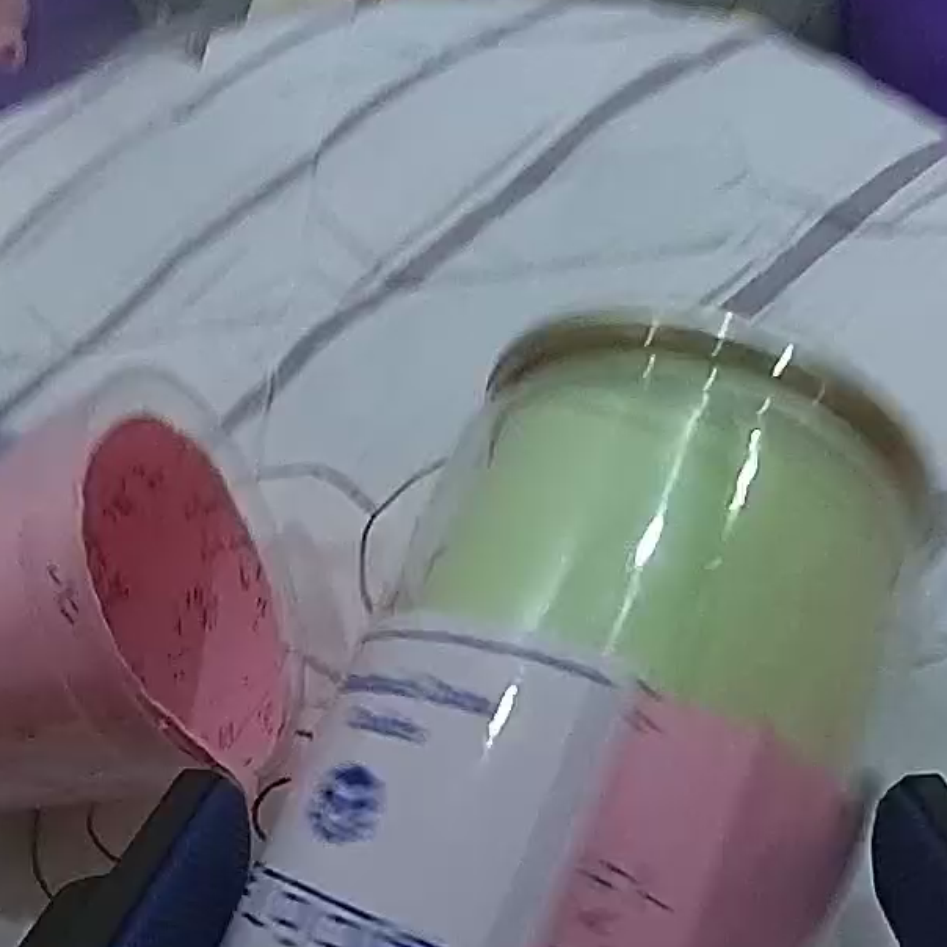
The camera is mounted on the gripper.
(1) Teleop here, how wide is the green-lidded jar so I can set the jaws? Give it in centimeters. Just the number.
Solution: 5.4
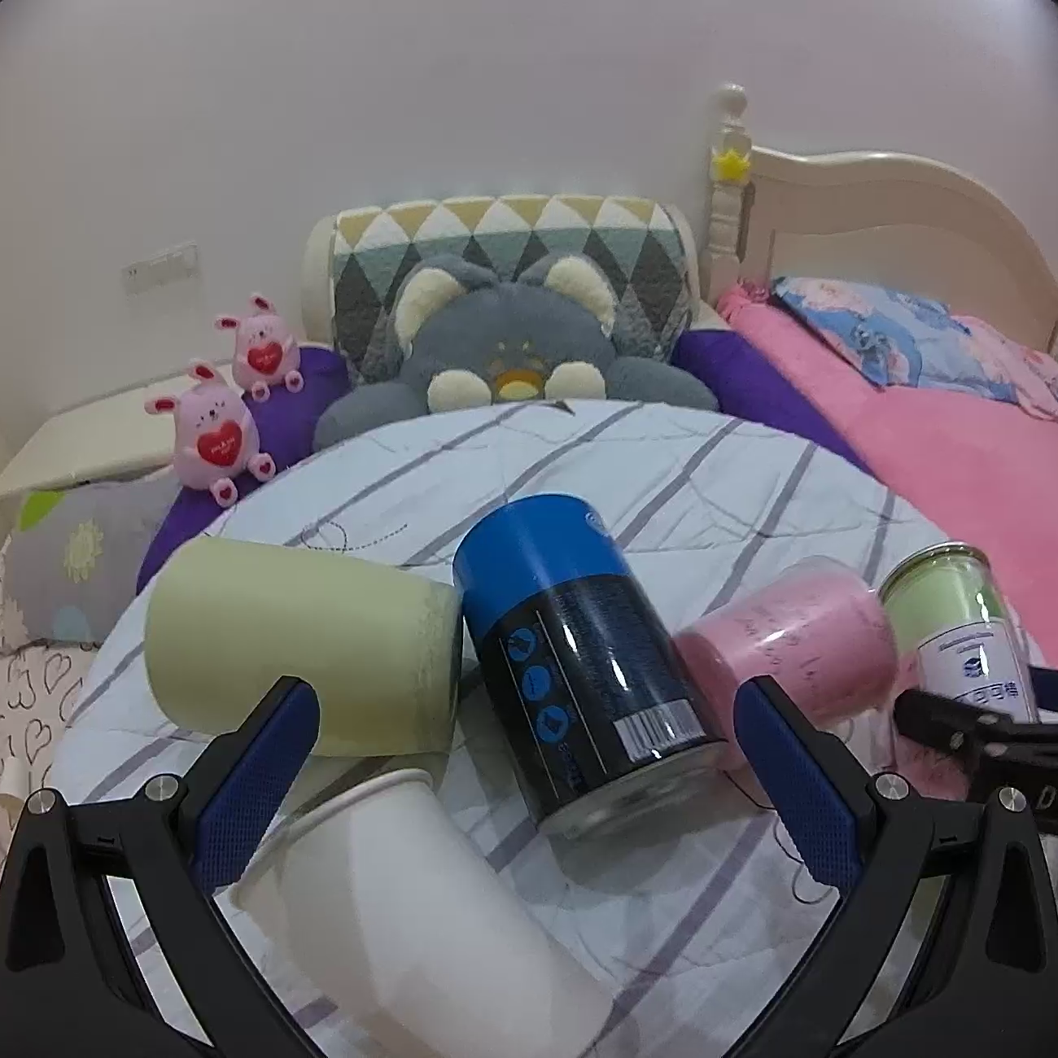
(2) Teleop here, how wide is the blue-and-black metal can so I can set the jaws? Give it in centimeters. Just the number.
Solution: 5.8
